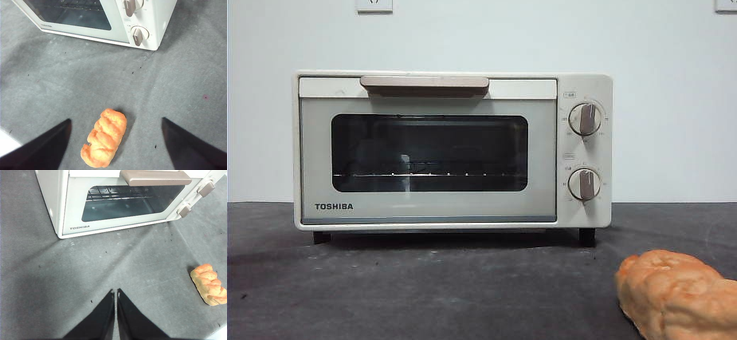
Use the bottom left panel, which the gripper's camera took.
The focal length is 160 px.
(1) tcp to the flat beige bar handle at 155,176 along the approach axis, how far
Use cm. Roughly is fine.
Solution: 16 cm
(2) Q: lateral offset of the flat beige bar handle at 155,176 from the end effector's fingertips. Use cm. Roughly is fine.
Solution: right by 6 cm
